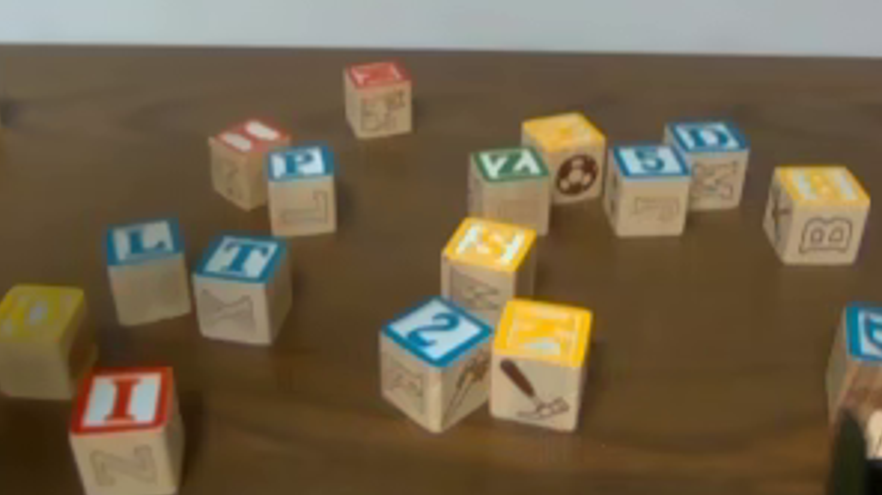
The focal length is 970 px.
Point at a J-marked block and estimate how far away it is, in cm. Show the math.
Position in the image: (817, 198)
Edges: (816, 168), (816, 263)
Span in the image = 263 − 168 = 95 px
Actual span ≈ 4.1 cm
Distance = focal length × actual span ÷ span in the image = 970 × 4.1 ÷ 95 = 41.9 cm
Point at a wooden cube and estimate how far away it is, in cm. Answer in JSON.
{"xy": [123, 433], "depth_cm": 29.9}
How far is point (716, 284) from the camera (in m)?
0.396
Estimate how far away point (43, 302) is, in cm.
35.6
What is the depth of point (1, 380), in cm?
35.3
